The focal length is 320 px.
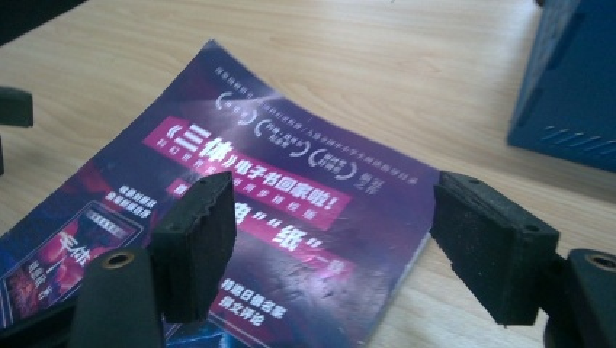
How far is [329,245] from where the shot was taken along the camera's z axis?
0.482 feet

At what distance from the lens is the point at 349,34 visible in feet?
0.925

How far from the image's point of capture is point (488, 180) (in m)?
0.168

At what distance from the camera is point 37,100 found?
28.5 cm

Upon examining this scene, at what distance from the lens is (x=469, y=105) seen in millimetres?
206

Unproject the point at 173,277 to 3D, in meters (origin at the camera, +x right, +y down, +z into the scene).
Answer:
(-0.029, 0.022, 0.067)

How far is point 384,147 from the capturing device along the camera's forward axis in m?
0.180

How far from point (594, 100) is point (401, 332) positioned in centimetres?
13.6

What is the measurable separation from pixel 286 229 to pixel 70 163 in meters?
0.176

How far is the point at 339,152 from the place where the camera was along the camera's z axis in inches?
7.11

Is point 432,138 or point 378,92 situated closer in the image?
point 432,138

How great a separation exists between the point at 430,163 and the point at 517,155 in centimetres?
4.8

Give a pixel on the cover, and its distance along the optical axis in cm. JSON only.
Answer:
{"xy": [291, 196], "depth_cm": 16.6}

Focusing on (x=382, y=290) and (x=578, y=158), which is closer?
(x=382, y=290)

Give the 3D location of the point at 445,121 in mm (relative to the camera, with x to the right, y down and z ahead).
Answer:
(87, -33, 199)

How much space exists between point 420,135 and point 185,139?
0.145 metres

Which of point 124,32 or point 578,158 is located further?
point 124,32

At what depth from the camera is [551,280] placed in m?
0.061
